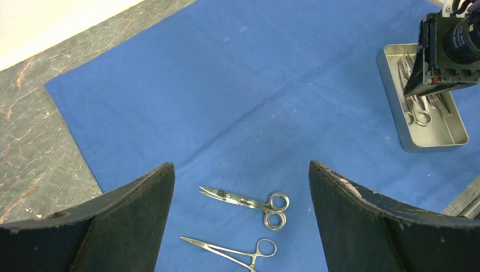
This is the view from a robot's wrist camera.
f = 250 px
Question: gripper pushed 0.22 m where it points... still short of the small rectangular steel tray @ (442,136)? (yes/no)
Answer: no

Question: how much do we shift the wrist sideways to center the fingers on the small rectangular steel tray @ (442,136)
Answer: It's 33.4 cm right.

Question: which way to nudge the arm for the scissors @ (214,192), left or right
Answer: Left, as far as I can tell.

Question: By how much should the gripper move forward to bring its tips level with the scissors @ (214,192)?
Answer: 9.3 cm in the pointing direction.

